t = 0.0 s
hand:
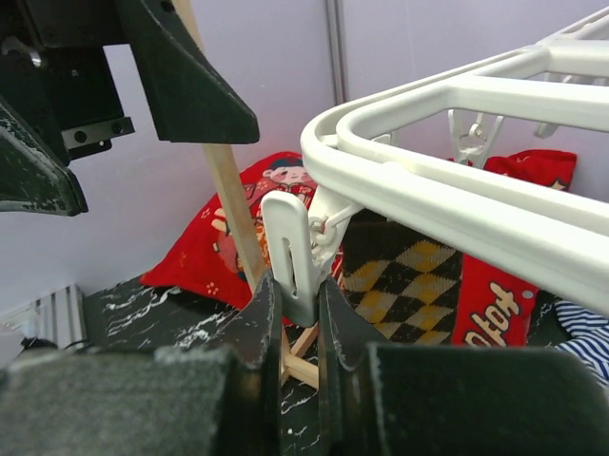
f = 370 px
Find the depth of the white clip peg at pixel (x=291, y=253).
11.8 cm.
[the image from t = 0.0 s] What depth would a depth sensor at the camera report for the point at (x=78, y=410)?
3.0 cm.
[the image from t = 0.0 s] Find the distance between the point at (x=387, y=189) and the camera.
11.2 cm.
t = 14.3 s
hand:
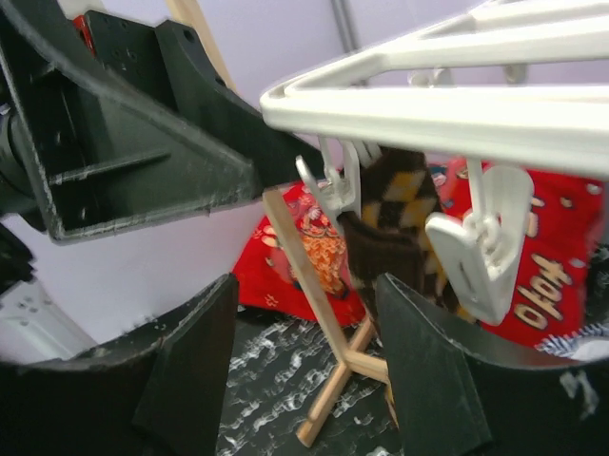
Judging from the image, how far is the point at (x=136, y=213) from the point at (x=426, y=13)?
71.1 cm.
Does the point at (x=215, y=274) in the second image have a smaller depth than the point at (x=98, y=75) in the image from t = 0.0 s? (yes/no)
No.
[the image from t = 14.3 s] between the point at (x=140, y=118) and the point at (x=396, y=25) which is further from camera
The point at (x=396, y=25).
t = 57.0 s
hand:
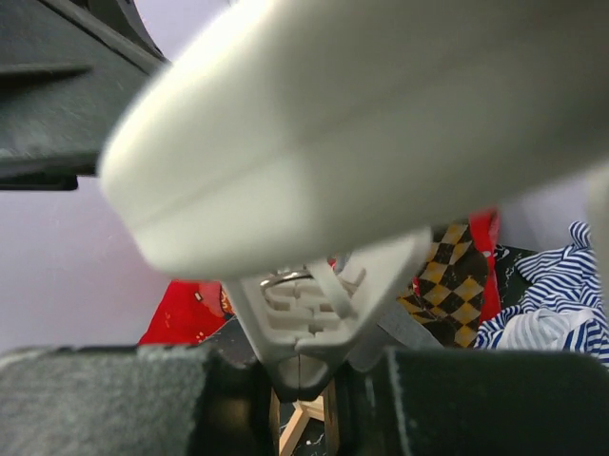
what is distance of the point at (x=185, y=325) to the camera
69.9 cm.
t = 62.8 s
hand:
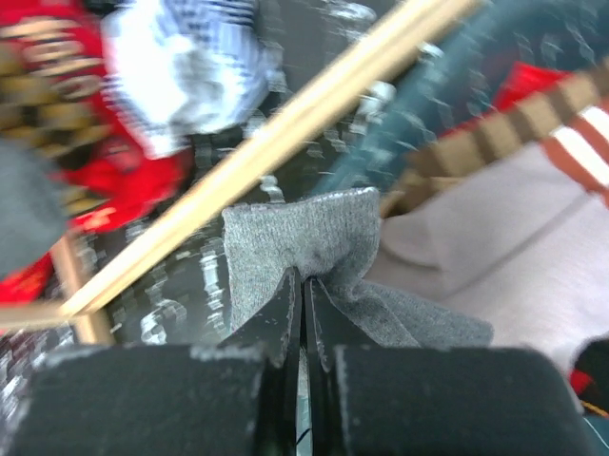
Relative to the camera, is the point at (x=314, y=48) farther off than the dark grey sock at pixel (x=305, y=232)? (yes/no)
Yes.
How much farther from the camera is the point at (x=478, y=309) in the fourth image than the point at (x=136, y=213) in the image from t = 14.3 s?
8.9 cm.
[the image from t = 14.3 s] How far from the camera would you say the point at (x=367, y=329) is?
62.6 cm.
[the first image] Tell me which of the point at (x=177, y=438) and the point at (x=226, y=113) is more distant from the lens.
The point at (x=226, y=113).
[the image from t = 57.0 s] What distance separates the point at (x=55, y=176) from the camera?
14.3 cm.
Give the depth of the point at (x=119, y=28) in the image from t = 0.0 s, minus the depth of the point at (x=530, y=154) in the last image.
-4.3 cm.
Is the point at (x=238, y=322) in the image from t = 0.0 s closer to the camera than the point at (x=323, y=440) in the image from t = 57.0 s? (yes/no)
Yes.
